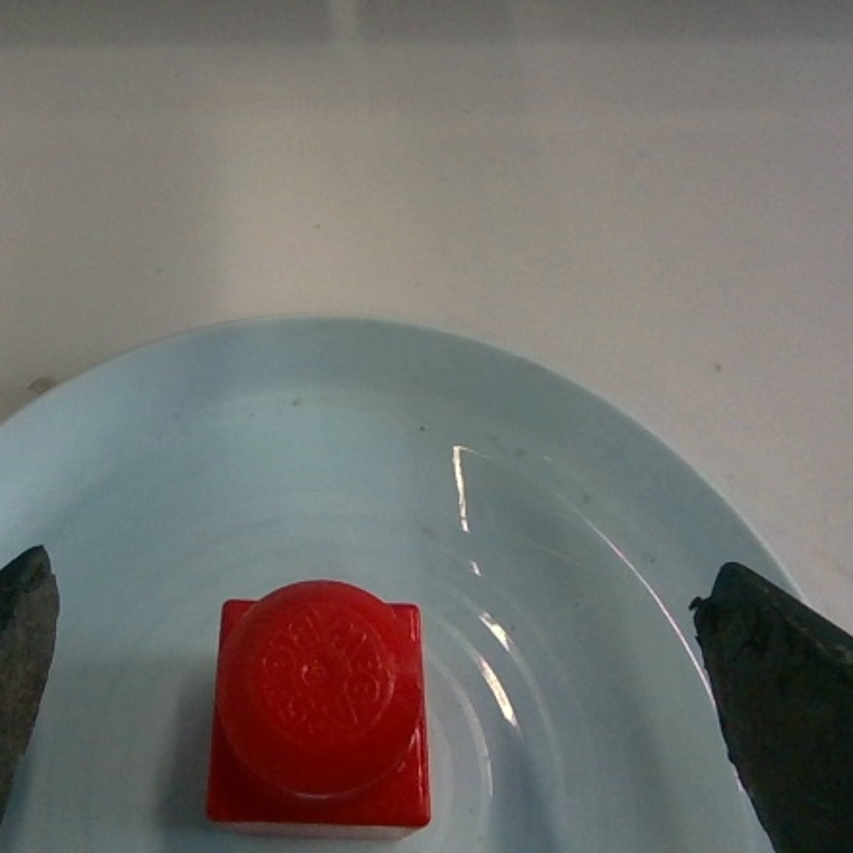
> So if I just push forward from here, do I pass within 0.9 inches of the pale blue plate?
No.
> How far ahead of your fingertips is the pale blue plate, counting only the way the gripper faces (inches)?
2.7 inches along the approach axis.
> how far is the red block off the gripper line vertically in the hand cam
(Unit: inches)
Moving 0.4 inches down aligns it.
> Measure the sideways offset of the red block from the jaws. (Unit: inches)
My estimate is 0.3 inches left.
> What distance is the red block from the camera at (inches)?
The camera is 3.7 inches from the red block.
